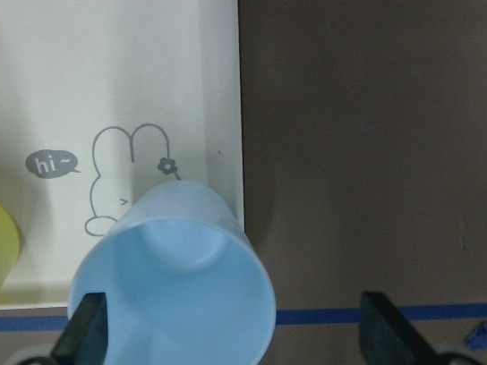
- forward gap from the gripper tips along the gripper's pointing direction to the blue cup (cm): 7.5
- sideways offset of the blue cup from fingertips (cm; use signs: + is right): -2.8
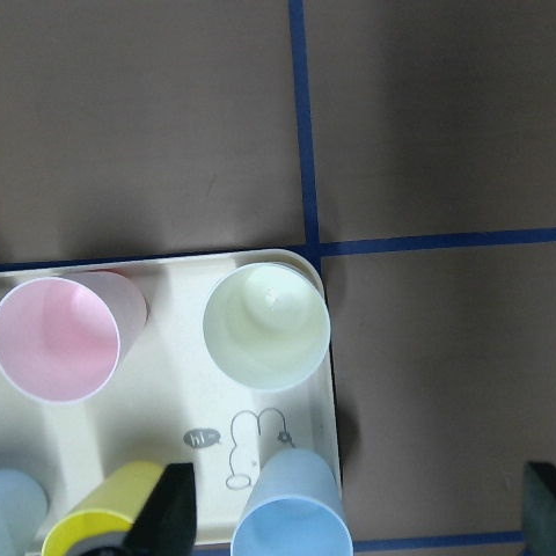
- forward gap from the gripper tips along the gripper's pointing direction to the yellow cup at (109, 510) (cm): 16.1
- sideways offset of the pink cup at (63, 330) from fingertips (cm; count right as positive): -19.4
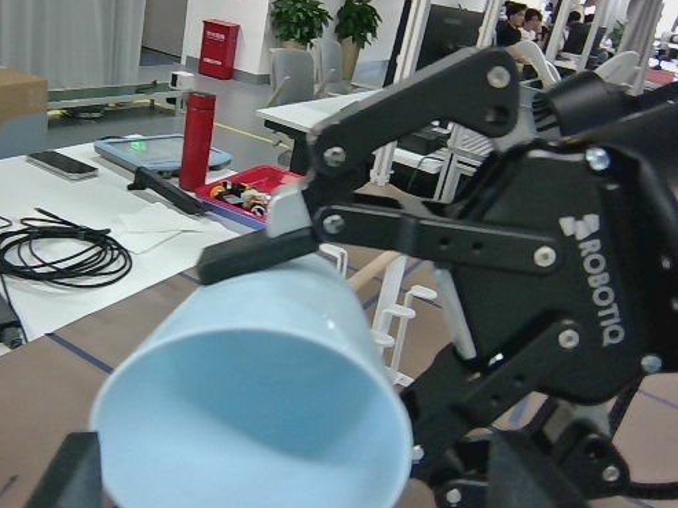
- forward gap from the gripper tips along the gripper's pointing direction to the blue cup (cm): 5.7
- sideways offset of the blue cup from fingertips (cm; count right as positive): -1.2
